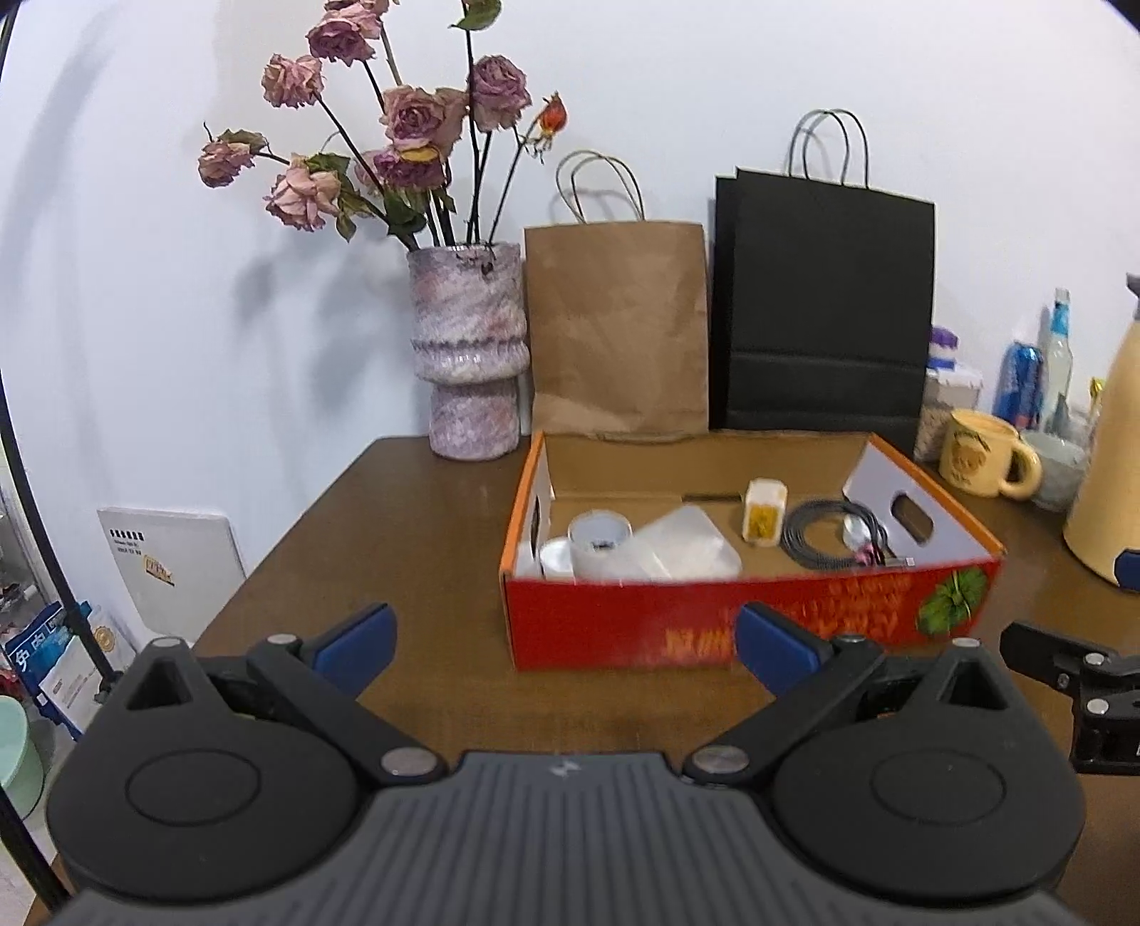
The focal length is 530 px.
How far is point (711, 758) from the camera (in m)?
0.060
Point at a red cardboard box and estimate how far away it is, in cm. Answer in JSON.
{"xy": [563, 625], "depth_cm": 28.3}
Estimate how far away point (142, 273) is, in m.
0.618
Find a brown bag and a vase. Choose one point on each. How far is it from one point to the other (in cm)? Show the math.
Brown bag: pixel (615, 294), depth ≈ 56.4 cm
Vase: pixel (472, 419), depth ≈ 57.9 cm
Offset in the image plane ≈ 21.0 cm
Depth offset = 57.9 − 56.4 = 1.5 cm
Straight-line distance = √(offset in the image plane² + depth offset²) = √(21.0² + 1.5²) = 21.1 cm
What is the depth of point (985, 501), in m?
0.472
